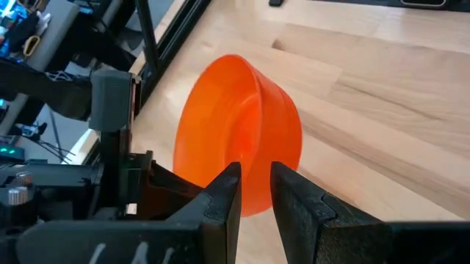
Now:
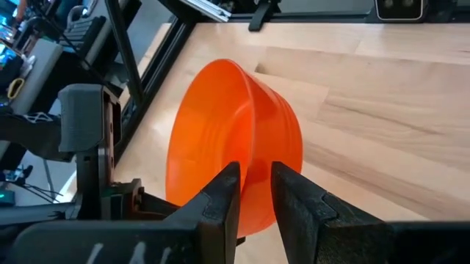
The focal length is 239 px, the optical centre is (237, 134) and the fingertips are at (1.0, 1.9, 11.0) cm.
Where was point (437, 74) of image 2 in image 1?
[449, 62]
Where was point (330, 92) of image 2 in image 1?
[343, 73]
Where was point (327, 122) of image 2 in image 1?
[337, 101]
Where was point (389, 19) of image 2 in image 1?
[411, 4]
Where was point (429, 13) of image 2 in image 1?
[452, 1]
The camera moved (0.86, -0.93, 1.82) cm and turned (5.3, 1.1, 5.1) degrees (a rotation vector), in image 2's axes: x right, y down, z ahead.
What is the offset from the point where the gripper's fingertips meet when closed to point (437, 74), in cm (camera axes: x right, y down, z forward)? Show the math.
In image 1: (449, 62)
Lens distortion: small
With the camera's turn undone = (449, 62) rotated by (-5.3, -1.1, -5.1) degrees = (430, 69)
Shift in x = 430 − 437 = -7 px, too small to triangulate
Depth ≈ 21.7 cm
Right of the camera ≈ 18.5 cm
Down from the camera ≈ -5.6 cm
Offset = (right, down, depth) − fingertips = (18.5, -5.6, 21.7) − (1.0, 1.9, 11.0) = (17.5, -7.5, 10.7) cm
If I closed now, would that point be between the fingertips? no
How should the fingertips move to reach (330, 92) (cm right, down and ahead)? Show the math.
In image 1: (343, 73)
Lens distortion: small
With the camera's turn undone = (343, 73) rotated by (-5.3, -1.1, -5.1) degrees = (331, 88)
Shift in y = 88 − 92 = -4 px, too small to triangulate
Depth ≈ 27.6 cm
Right of the camera = (x − centre x) × depth ÷ focal length = (330 − 237) × 27.6 ÷ 239 = 10.7 cm
Down from the camera = (y − centre y) × depth ÷ focal length = (92 − 134) × 27.6 ÷ 239 = -4.9 cm
Offset = (right, down, depth) − fingertips = (10.7, -4.9, 27.6) − (1.0, 1.9, 11.0) = (9.7, -6.8, 16.6) cm
If I closed now, would that point be between the fingertips? no
